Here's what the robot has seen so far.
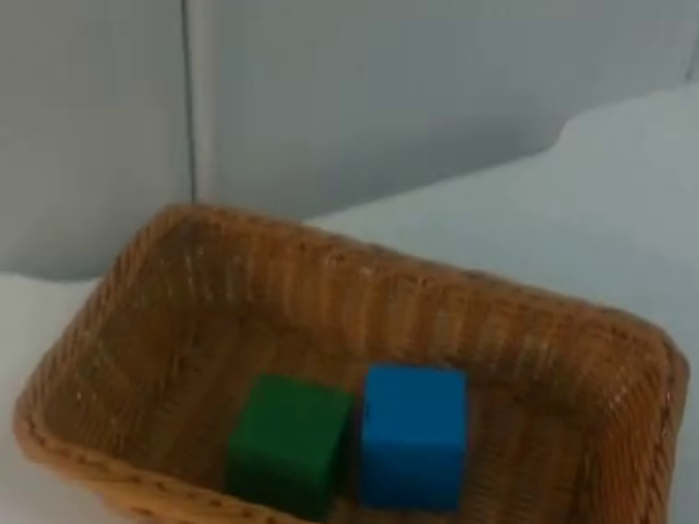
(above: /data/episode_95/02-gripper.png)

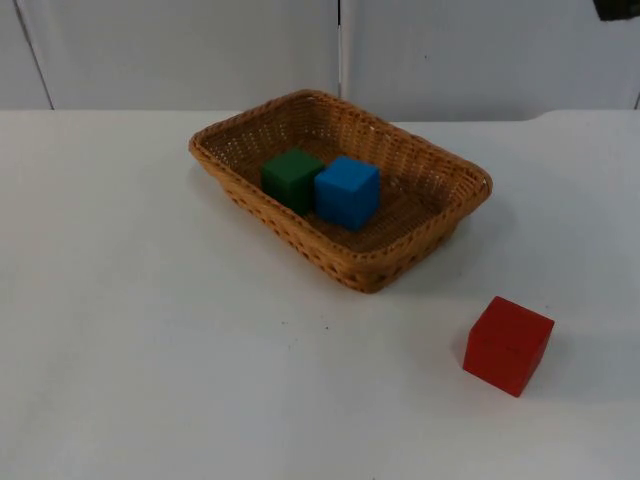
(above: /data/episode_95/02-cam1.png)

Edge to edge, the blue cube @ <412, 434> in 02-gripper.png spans 2 inches.
